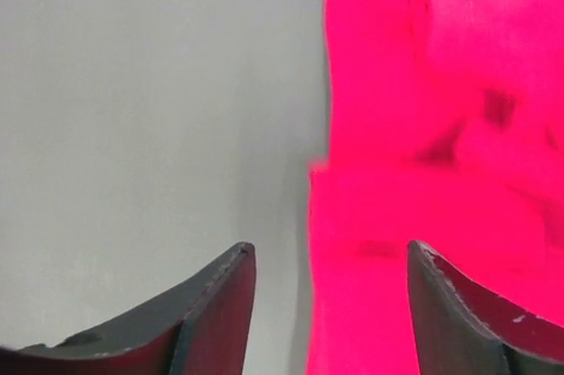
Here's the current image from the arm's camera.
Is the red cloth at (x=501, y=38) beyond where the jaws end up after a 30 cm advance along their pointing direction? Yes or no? no
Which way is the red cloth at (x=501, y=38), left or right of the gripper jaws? The red cloth at (x=501, y=38)? right.
